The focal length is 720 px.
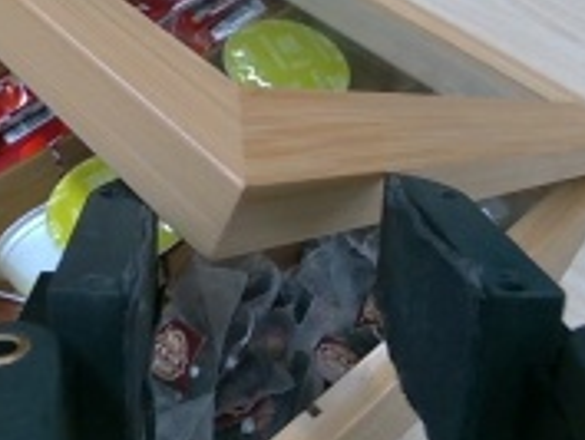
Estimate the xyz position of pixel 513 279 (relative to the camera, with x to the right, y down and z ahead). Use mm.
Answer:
(22, 6, 76)

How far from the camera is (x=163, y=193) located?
3.79 inches

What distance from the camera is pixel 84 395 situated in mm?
72

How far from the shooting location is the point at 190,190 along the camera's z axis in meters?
0.093

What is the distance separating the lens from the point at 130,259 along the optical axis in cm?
7.6

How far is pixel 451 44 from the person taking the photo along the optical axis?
1.000 ft

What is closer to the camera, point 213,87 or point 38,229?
point 213,87

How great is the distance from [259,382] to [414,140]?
0.371 ft

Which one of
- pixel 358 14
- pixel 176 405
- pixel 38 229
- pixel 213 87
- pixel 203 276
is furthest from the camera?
pixel 358 14

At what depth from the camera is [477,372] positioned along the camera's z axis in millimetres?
75

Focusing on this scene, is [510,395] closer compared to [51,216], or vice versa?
[510,395]

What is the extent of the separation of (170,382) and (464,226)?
143 mm

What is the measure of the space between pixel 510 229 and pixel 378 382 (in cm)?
7.3

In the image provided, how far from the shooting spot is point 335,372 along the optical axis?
24.7 centimetres

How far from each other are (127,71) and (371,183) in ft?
0.133

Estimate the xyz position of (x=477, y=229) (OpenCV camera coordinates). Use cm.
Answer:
(2.1, 0.1, 8.7)

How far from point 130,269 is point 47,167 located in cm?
20.8

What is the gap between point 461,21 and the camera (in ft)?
1.447

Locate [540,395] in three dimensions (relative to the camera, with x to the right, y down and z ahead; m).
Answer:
(0.024, 0.017, 0.076)

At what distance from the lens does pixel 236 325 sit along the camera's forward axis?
0.245 m

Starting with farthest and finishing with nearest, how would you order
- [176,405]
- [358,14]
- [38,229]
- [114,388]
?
[358,14] → [38,229] → [176,405] → [114,388]

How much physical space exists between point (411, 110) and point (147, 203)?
84 mm
